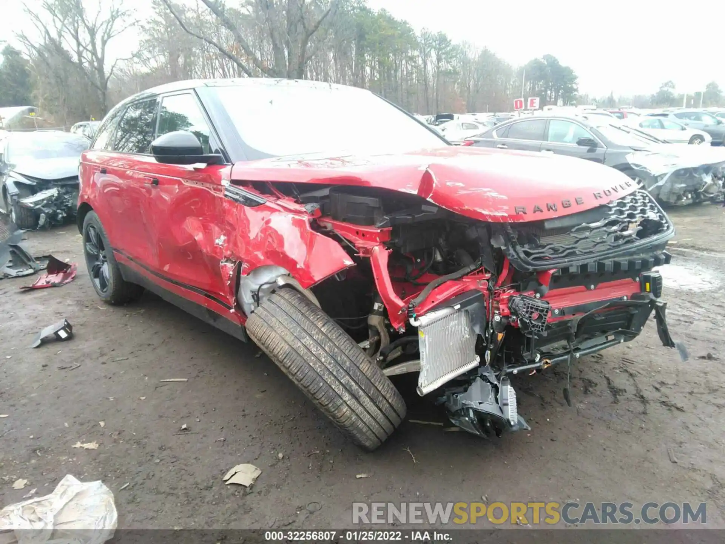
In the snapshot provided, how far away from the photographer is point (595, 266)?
232 cm

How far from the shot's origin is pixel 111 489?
2.35 m

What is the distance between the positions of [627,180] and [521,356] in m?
1.15

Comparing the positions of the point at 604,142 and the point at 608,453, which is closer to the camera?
the point at 608,453

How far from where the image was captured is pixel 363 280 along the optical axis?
2633mm

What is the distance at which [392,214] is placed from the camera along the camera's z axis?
7.77 ft

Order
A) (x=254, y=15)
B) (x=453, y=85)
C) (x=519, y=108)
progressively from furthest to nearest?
(x=453, y=85), (x=519, y=108), (x=254, y=15)

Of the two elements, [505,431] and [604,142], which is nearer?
[505,431]

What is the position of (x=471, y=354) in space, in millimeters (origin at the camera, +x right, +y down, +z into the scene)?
(496, 378, 2305)

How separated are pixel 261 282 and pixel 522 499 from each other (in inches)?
65.5

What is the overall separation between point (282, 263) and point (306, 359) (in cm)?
49

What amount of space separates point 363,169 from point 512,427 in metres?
1.33

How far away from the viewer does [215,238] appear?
9.55 ft

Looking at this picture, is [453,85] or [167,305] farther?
[453,85]

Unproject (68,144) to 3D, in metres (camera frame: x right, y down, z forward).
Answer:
(-5.88, -2.55, 10.13)

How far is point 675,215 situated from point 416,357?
7.82 metres

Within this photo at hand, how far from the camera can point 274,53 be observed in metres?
10.1

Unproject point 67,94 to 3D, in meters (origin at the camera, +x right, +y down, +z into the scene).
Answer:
(-19.00, -11.44, 32.56)

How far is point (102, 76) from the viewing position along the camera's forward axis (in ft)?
98.5

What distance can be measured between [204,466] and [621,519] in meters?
1.91

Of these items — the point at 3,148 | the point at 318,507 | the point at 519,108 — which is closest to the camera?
the point at 318,507

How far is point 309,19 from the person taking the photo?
10.7 metres

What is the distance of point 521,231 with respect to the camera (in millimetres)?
2250
